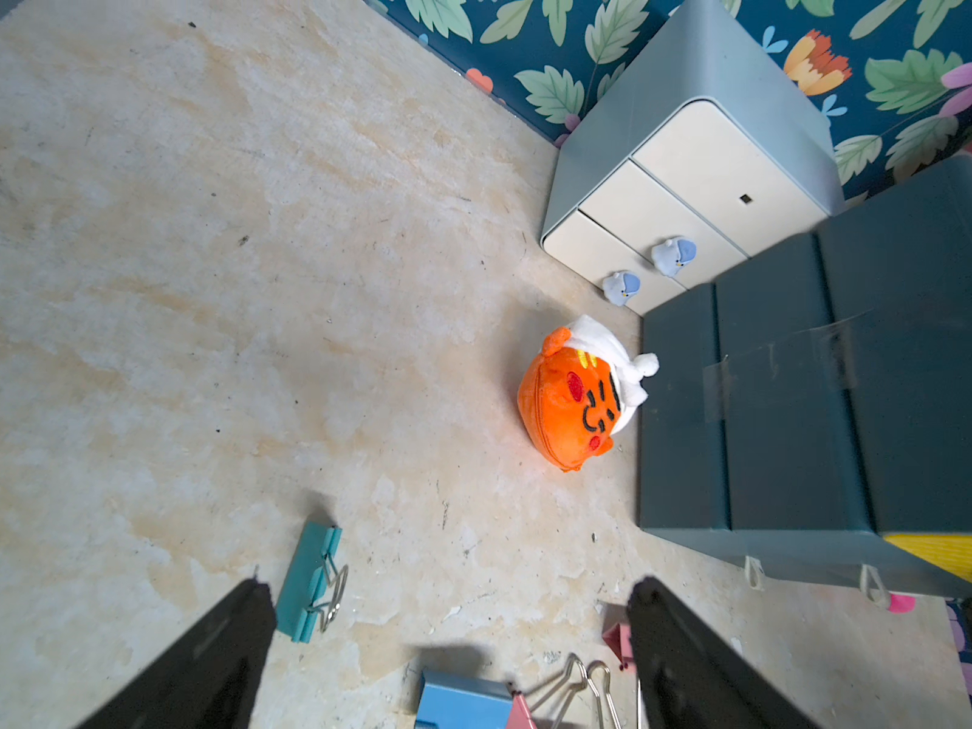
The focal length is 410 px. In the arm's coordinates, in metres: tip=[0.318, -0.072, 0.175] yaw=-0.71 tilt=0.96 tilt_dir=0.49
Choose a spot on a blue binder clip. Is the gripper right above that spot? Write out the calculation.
Blue binder clip: pixel (312, 575)
Spot straight below the gripper: (334, 571)
Error right in the image ≈ -0.009 m
Error up in the image ≈ -0.001 m
Image right, in the arm's axes = (cos(yaw), sin(yaw)) = (cos(-0.71), sin(-0.71)) = (0.758, -0.652)
Image up, in the arm's axes = (-sin(yaw), cos(yaw)) = (0.652, 0.758)
Move = error right × image right + error up × image up = -0.009 × (0.758, -0.652) + (-0.001) × (0.652, 0.758) = (-0.007, 0.005) m
Goal = tip + move = (0.318, -0.072) + (-0.007, 0.005) = (0.311, -0.067) m
Distance to move = √((-0.007)² + 0.005²) = 0.009 m
Lined up (within 0.02 m)? 0.009 < 0.02, so yes
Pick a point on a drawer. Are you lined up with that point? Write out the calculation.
Drawer: pixel (628, 206)
Spot straight below the gripper: (334, 571)
Error right in the image ≈ 0.191 m
Error up in the image ≈ 0.249 m
Image right, in the arm's axes = (cos(yaw), sin(yaw)) = (cos(-0.71), sin(-0.71)) = (0.758, -0.652)
Image up, in the arm's axes = (-sin(yaw), cos(yaw)) = (0.652, 0.758)
Move = error right × image right + error up × image up = 0.191 × (0.758, -0.652) + 0.249 × (0.652, 0.758) = (0.307, 0.064) m
Goal = tip + move = (0.318, -0.072) + (0.307, 0.064) = (0.625, -0.008) m
Distance to move = √(0.307² + 0.064²) = 0.314 m
Lined up (within 0.02 m)? 0.314 ≥ 0.02, so no
